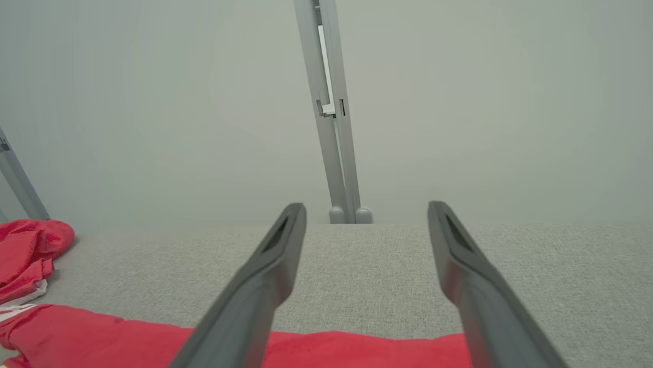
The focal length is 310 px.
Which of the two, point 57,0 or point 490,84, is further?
point 57,0

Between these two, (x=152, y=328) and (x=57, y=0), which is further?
(x=57, y=0)

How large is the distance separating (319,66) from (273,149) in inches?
8.90

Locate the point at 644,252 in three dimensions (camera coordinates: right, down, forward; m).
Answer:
(0.343, 0.074, 0.292)

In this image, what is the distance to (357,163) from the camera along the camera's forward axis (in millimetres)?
710

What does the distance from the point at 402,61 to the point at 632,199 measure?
21.59 inches

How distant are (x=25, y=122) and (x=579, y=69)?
54.63 inches

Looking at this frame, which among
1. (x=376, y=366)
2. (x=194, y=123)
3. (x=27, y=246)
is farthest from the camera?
(x=194, y=123)

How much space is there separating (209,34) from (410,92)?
44.6cm

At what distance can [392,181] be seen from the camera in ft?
2.306

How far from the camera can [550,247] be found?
32.6cm

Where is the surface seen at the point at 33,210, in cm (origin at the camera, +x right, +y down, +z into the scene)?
(-94.8, 8.6, 105.2)

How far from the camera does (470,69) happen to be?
56.2 cm

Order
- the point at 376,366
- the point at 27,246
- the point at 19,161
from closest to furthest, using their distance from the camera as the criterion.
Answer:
the point at 376,366, the point at 27,246, the point at 19,161

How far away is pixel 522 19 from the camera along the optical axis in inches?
19.94

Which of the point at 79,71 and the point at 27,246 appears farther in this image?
the point at 79,71

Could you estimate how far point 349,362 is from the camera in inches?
8.70

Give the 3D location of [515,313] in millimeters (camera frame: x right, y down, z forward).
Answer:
(40, 27, 61)

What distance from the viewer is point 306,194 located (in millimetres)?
787

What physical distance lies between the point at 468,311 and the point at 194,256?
1.383ft

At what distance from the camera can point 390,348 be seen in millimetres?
230

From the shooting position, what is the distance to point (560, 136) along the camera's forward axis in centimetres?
56.0

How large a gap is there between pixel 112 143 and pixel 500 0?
97.6 centimetres
